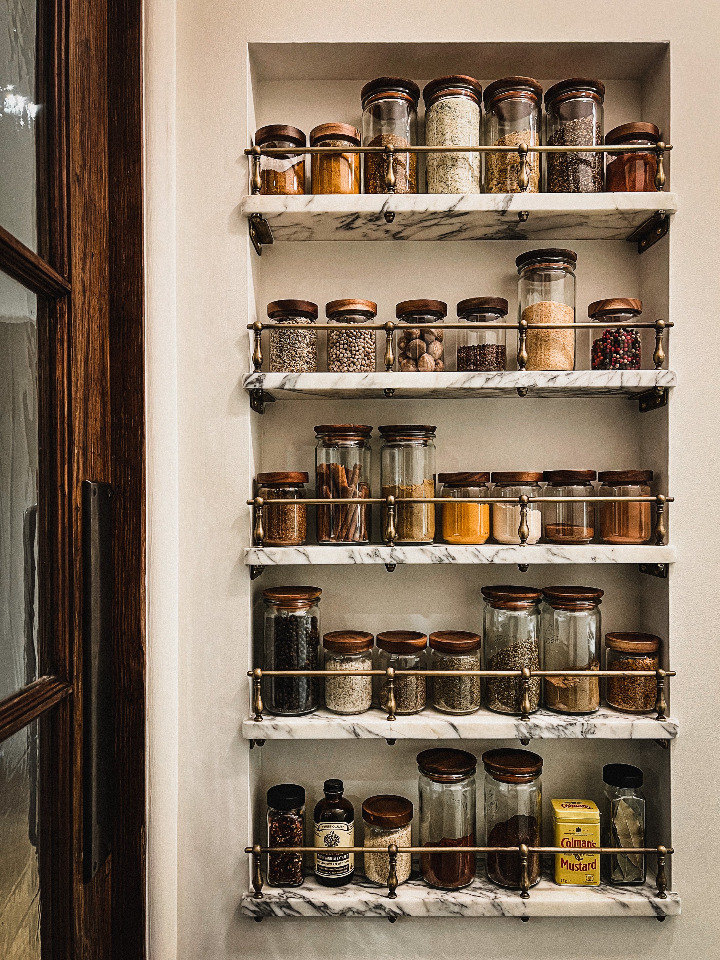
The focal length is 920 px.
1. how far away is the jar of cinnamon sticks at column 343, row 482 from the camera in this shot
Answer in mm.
1046 millimeters
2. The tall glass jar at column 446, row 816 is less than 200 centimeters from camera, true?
yep
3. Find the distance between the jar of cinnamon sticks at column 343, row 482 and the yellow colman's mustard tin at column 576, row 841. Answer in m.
0.484 meters
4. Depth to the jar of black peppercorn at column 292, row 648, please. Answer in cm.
104.2 centimeters
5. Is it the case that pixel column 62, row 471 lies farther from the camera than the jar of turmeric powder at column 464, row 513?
nope
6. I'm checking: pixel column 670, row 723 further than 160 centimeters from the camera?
nope
